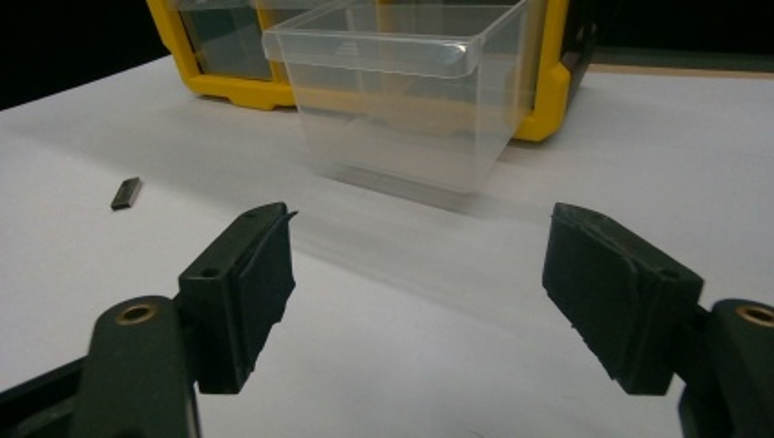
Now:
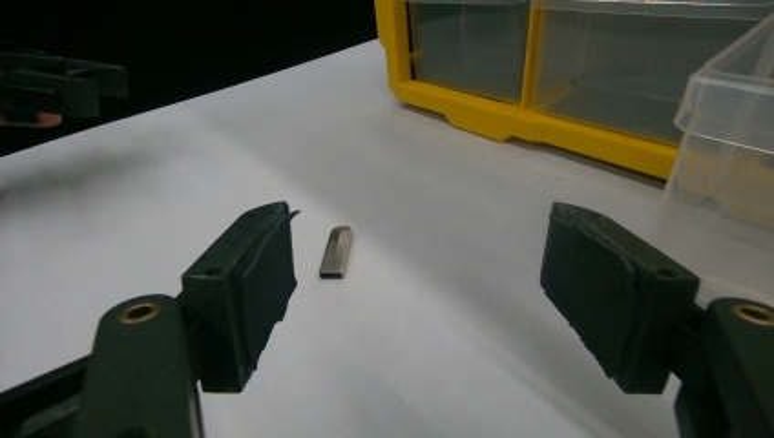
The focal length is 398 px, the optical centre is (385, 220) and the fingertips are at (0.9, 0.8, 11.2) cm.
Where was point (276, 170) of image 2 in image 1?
[80, 155]
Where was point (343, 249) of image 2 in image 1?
[132, 191]
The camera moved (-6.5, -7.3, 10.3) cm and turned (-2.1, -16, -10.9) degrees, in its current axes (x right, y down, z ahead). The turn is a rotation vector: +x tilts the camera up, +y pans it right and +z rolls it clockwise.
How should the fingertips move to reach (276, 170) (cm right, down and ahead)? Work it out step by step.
Same point in image 1: (80, 155)
Lens distortion: small
Corrected for the turn = (80, 155) rotated by (2.1, 16, 10.9) degrees = (242, 111)
Shift in y = 111 - 170 = -59 px
Pixels from centre = 111 - 220 = -109 px
Depth = (focal length × move down - pixels from centre × move ahead) / shift = (398 × (-7.3) - (-109) × 10.3) / (-59) = (-2905.4 - (-1122.7)) / (-59) = -1782.7 / (-59) = 30.2 cm
Right of the camera = (x - centre x) × depth / focal length = (276 - 385) × 30.2 / 398 = -8.3 cm
Down from the camera = (y - centre y) × depth / focal length = (170 - 220) × 30.2 / 398 = -3.8 cm
From the fingertips = (right, down, depth) - fingertips = (-8.3, -3.8, 30.2) - (0.9, 0.8, 11.2) = (-9.2, -4.6, 19.0) cm
Between the fingers? no
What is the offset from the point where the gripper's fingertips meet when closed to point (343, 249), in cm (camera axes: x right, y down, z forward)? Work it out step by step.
Same point in image 1: (132, 191)
Lens distortion: small
Corrected for the turn = (132, 191) rotated by (2.1, 16, 10.9) degrees = (276, 148)
Shift in y = 148 - 249 = -101 px
Pixels from centre = 148 - 220 = -72 px
Depth = (focal length × move down - pixels from centre × move ahead) / shift = (398 × (-7.3) - (-72) × 10.3) / (-101) = (-2905.4 - (-741.6)) / (-101) = -2163.8 / (-101) = 21.4 cm
Right of the camera = (x - centre x) × depth / focal length = (343 - 385) × 21.4 / 398 = -2.3 cm
Down from the camera = (y - centre y) × depth / focal length = (249 - 220) × 21.4 / 398 = 1.6 cm
From the fingertips = (right, down, depth) - fingertips = (-2.3, 1.6, 21.4) - (0.9, 0.8, 11.2) = (-3.2, 0.8, 10.2) cm
Between the fingers? no
